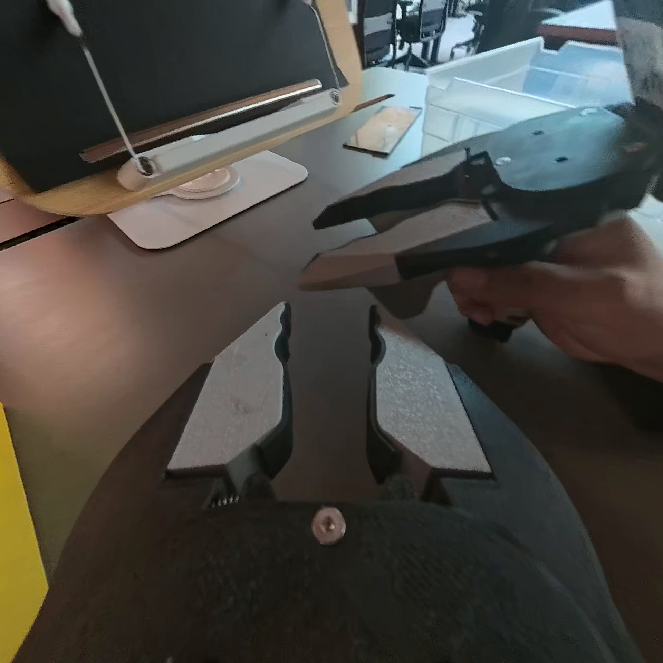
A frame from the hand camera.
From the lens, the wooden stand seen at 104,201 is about 19.1 cm away.
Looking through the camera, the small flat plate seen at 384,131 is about 44.2 cm away.
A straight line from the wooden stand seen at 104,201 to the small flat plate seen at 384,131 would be 41.5 cm long.
